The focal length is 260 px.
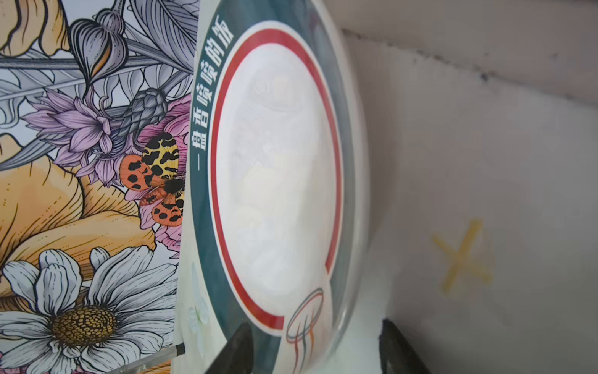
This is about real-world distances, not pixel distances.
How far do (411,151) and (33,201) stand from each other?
44.1cm

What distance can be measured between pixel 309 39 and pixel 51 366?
65.4cm

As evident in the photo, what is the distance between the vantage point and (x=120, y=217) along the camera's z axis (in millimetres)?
397

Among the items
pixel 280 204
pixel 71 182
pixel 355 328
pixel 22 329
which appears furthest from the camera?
pixel 22 329

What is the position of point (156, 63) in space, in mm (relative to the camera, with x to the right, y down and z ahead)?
(-172, -140, 325)

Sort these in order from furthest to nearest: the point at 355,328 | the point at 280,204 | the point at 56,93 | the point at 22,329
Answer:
the point at 22,329
the point at 56,93
the point at 280,204
the point at 355,328

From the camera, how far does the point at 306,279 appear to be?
131mm

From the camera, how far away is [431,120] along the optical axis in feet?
0.26

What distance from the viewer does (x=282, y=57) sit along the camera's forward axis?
128 millimetres

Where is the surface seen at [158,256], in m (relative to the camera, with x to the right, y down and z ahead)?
(-0.240, 0.111, 0.460)

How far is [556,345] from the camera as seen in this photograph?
57mm

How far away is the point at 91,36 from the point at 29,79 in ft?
0.24

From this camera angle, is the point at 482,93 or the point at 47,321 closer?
the point at 482,93

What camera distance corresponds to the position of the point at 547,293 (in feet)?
0.19

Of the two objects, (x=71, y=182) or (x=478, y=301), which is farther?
(x=71, y=182)

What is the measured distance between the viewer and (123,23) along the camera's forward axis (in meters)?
0.29

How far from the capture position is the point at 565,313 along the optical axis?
56 millimetres

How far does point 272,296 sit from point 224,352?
3.11 inches

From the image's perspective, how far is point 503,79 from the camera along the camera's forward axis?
0.212 feet

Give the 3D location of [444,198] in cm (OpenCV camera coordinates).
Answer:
(4.6, 0.3, 7.8)

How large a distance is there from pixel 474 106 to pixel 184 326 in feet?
1.62

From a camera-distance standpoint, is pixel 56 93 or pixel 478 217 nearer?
pixel 478 217

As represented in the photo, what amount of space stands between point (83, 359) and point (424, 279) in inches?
25.41
